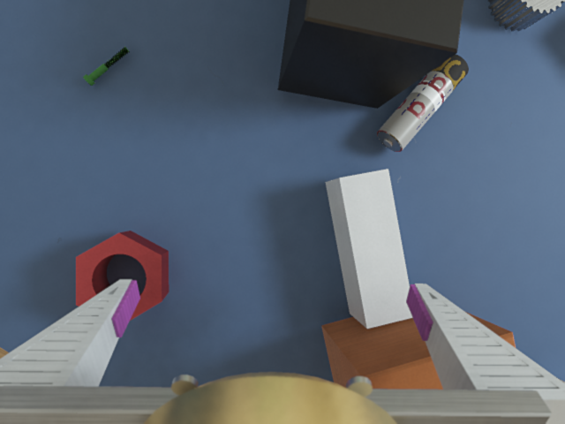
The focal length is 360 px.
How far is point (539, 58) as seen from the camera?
0.188 m

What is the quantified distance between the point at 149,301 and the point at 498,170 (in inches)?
6.94

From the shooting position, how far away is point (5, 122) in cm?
15.3

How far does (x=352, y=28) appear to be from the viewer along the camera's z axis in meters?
0.108

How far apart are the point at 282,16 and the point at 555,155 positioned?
0.511 ft

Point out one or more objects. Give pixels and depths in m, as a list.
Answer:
- bolt (105,66): 0.155 m
- block (370,247): 0.152 m
- battery (422,103): 0.164 m
- nut (131,246): 0.144 m

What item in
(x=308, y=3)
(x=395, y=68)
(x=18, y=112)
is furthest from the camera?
(x=18, y=112)

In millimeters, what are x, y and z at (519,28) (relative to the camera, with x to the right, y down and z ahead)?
(120, -93, 184)

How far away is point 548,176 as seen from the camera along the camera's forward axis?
0.619 feet

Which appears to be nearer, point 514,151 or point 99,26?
point 99,26

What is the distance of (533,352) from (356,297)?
108 millimetres

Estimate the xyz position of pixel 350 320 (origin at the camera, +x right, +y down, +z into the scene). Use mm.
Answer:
(32, 50, 170)

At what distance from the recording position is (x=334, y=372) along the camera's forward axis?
6.52 inches

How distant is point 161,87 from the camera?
6.37 inches

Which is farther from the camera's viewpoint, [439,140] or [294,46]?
[439,140]

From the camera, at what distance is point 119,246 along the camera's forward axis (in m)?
0.143

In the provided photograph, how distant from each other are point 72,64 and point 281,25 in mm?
93

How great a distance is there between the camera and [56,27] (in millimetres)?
156
